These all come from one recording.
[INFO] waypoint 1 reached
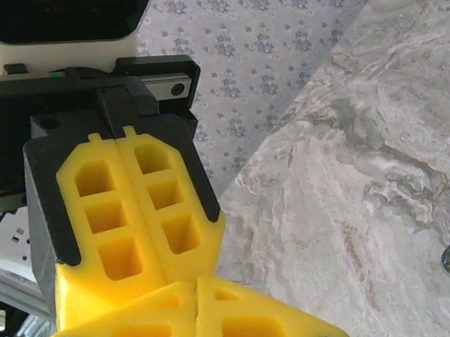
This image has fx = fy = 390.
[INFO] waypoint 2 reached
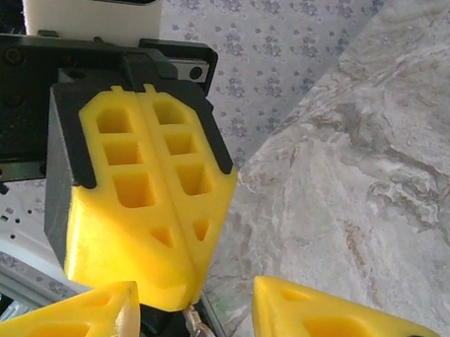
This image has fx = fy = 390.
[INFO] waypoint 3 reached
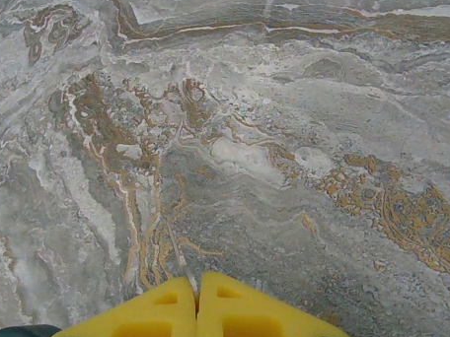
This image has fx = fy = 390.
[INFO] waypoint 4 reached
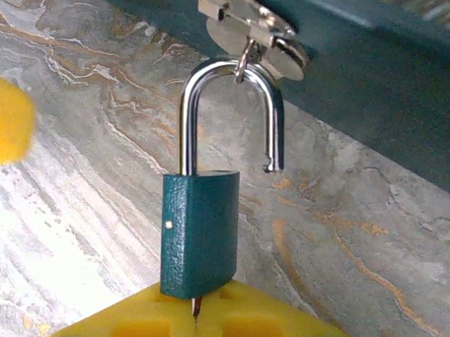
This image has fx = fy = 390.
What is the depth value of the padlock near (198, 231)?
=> 7.5 centimeters
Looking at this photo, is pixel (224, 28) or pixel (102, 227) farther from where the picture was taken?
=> Pixel (102, 227)
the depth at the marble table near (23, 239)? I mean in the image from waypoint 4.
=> 13.3 centimeters
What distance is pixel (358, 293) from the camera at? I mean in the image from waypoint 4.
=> 10.9 centimeters
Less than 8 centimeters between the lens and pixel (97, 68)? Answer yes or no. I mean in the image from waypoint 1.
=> No
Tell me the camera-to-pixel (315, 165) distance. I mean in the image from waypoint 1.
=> 61.1 centimeters
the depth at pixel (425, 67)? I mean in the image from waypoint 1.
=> 54.6 centimeters
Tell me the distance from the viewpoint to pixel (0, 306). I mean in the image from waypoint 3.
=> 19.2 centimeters
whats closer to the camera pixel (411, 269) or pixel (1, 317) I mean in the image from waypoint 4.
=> Pixel (411, 269)
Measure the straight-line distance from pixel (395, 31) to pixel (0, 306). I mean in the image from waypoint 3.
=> 23.9 centimeters
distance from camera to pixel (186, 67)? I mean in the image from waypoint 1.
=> 15.7 centimeters
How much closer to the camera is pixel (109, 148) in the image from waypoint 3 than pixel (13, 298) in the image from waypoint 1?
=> 56.5 centimeters
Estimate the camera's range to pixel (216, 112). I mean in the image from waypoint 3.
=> 19.6 centimeters
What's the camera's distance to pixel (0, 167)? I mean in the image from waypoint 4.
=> 13.9 centimeters
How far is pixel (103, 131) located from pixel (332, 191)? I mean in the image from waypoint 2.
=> 48.7 centimeters
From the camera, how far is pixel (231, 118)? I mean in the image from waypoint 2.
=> 83.0 centimeters
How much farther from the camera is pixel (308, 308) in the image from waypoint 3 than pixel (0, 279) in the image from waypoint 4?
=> 2.4 centimeters
